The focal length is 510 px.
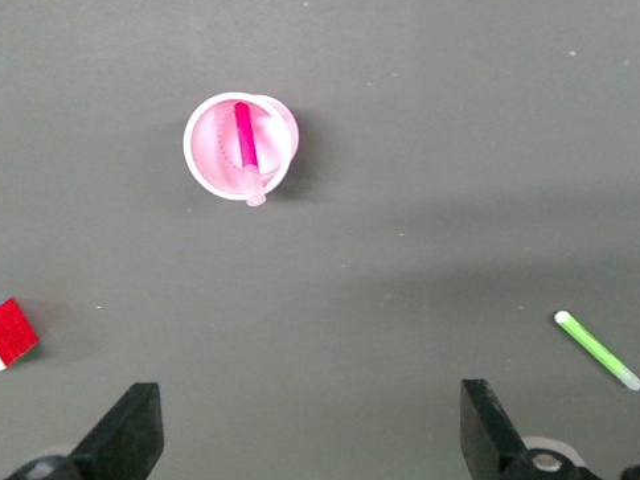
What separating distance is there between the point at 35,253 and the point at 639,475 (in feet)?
1.996

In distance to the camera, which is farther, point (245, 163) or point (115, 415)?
point (245, 163)

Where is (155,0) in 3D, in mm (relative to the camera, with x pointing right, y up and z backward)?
(-158, 231, -491)

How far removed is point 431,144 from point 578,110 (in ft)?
0.490

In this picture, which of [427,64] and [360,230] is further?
[360,230]

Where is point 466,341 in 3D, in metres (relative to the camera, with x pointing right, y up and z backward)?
(0.165, -0.115, -0.574)

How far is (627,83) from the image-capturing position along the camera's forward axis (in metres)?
0.482

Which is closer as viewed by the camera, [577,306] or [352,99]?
[352,99]

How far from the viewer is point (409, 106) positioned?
1.653ft

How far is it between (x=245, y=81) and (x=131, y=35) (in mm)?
119

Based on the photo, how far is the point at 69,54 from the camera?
511 millimetres

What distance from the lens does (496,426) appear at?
12.0cm

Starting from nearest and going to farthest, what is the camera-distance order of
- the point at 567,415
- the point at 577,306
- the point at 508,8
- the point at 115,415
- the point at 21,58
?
1. the point at 115,415
2. the point at 508,8
3. the point at 21,58
4. the point at 577,306
5. the point at 567,415

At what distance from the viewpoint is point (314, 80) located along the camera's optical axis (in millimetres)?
503

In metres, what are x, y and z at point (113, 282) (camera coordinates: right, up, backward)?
(-0.229, -0.047, -0.581)

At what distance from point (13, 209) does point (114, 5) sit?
24.3cm

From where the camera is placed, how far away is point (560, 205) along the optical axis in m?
0.522

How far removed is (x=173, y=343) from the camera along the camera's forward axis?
599 mm

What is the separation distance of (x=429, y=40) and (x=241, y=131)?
0.202 m

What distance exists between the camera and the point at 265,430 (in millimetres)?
626

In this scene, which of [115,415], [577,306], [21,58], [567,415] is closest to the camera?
[115,415]

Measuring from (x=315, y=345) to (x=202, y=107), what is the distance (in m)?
0.297

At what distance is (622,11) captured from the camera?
1.521 ft
